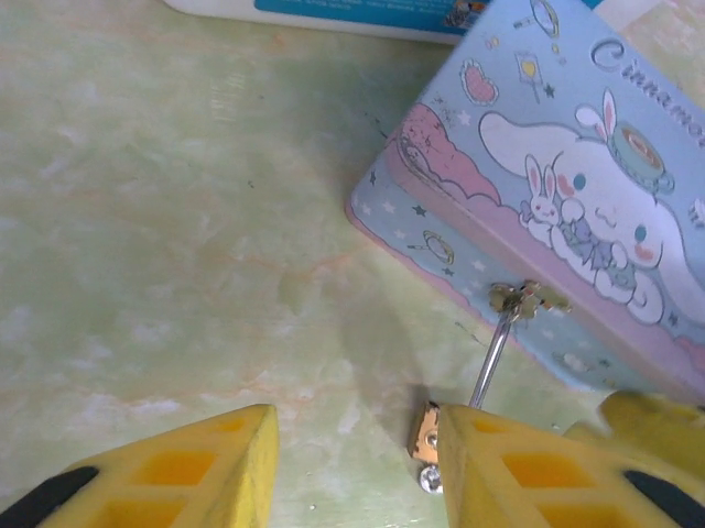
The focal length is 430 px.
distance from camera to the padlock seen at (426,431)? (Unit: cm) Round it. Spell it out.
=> Twenty-one centimetres
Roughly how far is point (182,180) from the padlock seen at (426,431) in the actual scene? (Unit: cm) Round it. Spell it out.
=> Seventeen centimetres
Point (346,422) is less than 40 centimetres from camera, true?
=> Yep
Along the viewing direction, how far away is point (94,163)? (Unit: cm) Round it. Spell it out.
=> Nineteen centimetres
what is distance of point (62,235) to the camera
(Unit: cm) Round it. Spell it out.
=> Eighteen centimetres
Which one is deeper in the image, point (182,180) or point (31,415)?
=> Point (182,180)
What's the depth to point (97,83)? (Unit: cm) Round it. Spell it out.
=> Twenty centimetres
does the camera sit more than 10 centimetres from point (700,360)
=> Yep
